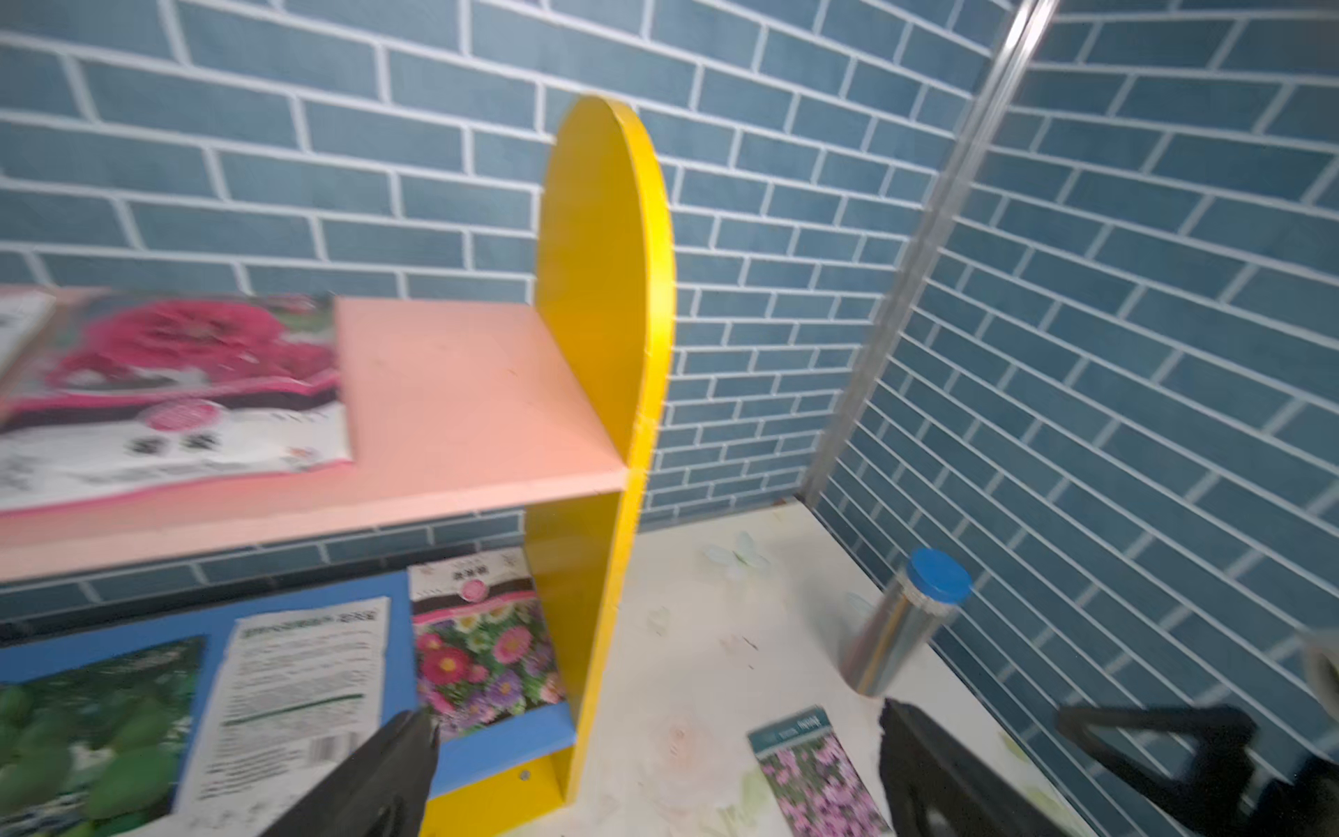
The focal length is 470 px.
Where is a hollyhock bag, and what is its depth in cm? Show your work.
Pixel: (481, 635)
Edge pixels: (455, 558), (499, 721)
Apparent size = √((499 - 455)² + (721 - 558)²) = 169 px
Real size ≈ 16.1 cm
Depth = focal length × real size / apparent size = 470 × 16.1 / 169 = 44.8 cm
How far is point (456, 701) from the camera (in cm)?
38.5
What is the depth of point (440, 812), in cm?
43.6
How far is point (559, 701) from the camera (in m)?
0.400
